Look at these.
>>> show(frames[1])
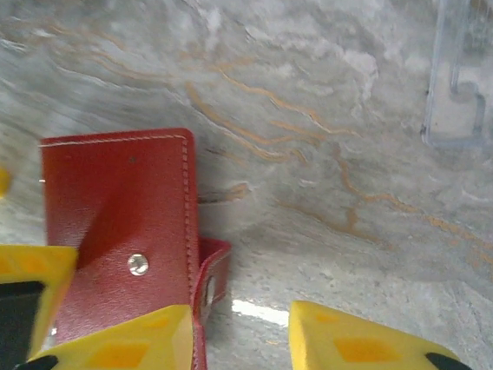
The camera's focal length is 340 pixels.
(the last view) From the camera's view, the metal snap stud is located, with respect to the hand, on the left.
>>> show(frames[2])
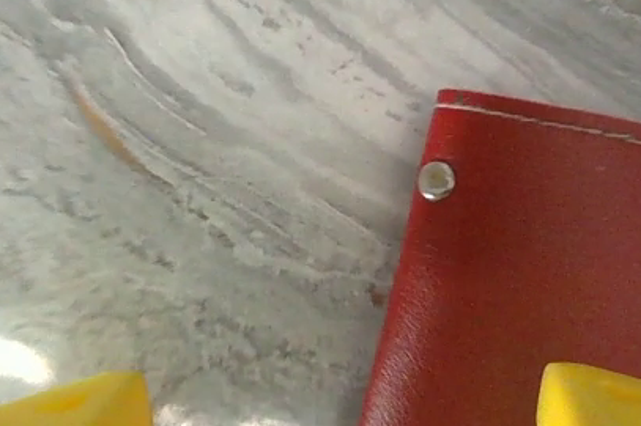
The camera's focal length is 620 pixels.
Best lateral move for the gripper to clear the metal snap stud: left.
